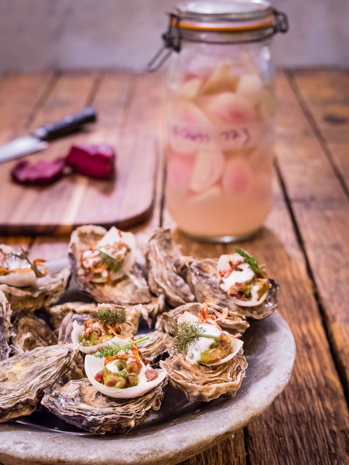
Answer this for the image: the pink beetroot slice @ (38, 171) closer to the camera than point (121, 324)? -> no
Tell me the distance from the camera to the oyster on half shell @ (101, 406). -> Approximately 51.9 centimeters.
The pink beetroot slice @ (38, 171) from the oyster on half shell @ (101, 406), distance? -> They're about 47.5 centimeters apart.
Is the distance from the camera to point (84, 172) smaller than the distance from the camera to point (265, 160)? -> no
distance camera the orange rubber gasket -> Close to 72.6 centimeters.
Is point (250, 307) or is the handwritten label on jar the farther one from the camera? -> I think the handwritten label on jar.
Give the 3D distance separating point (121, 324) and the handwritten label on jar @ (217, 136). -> roughly 25.8 centimeters
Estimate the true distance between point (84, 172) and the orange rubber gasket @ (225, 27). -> It's about 30.8 centimeters.
